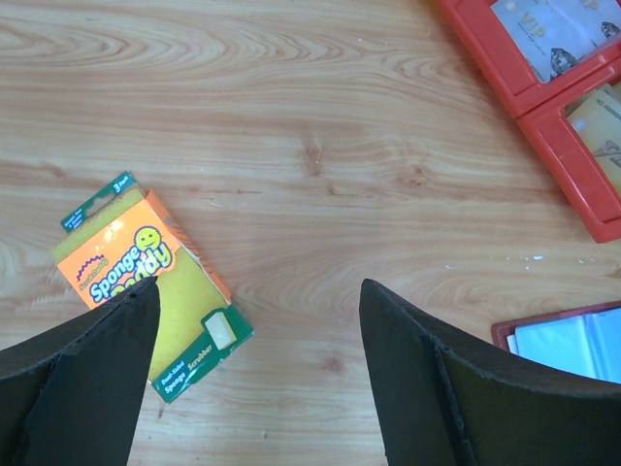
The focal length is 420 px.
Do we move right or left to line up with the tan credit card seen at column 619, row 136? Right
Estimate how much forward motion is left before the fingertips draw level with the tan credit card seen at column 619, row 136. 22 centimeters
